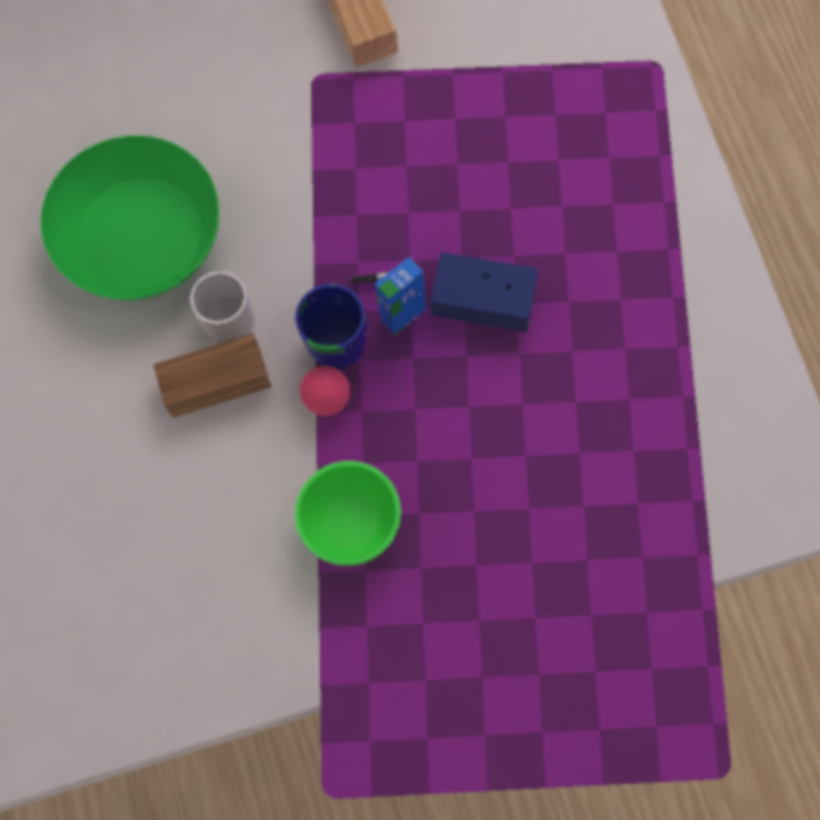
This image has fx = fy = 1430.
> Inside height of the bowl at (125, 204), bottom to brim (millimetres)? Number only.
36
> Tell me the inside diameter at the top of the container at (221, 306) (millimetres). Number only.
40
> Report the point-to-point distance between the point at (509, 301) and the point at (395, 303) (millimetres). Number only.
96
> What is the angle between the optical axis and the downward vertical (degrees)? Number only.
17
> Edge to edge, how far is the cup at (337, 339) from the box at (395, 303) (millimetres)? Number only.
13
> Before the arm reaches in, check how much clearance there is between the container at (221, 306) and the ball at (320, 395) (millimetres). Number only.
66
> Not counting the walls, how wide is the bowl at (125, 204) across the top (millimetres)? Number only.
142
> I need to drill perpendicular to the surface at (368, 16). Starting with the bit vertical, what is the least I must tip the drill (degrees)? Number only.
0
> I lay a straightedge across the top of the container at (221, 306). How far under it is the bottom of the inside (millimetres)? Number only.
50
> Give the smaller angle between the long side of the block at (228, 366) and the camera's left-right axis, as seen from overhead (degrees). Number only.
18
